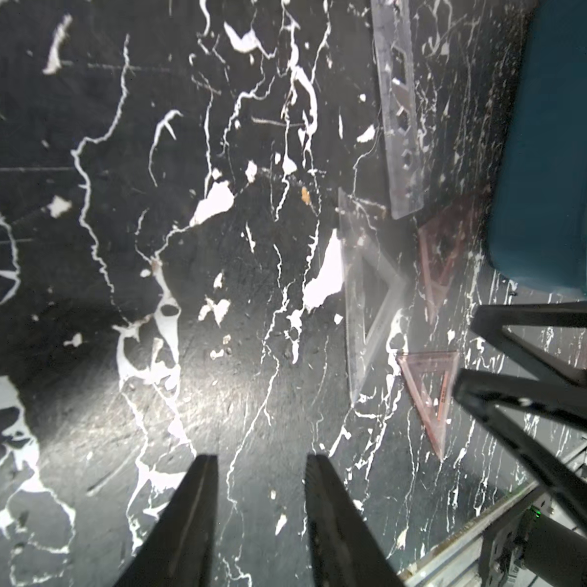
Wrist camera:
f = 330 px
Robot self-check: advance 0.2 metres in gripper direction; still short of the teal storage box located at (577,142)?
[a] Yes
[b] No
b
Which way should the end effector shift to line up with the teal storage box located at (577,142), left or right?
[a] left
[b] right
b
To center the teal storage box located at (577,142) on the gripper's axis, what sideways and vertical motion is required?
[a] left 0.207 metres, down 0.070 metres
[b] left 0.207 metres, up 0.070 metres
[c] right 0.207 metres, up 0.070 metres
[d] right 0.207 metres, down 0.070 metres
c
